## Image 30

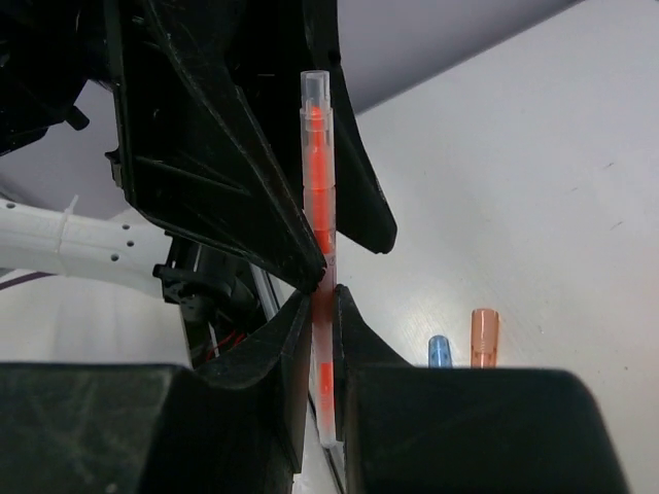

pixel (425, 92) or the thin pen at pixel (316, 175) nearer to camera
The thin pen at pixel (316, 175)
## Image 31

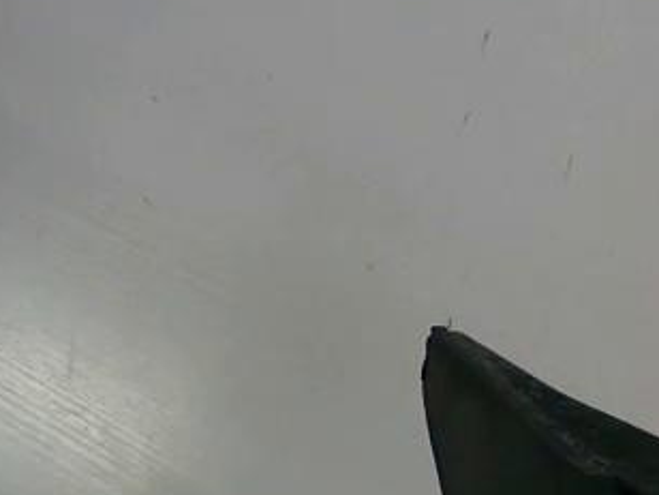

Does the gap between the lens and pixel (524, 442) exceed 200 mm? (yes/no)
No
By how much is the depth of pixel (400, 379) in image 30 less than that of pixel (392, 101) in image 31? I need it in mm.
435 mm
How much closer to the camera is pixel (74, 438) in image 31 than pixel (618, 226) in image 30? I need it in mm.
72 mm
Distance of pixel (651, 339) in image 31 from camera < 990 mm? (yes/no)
Yes
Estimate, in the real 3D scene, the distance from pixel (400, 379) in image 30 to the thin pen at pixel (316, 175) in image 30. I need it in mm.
101 mm
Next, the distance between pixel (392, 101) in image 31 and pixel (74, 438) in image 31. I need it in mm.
244 mm
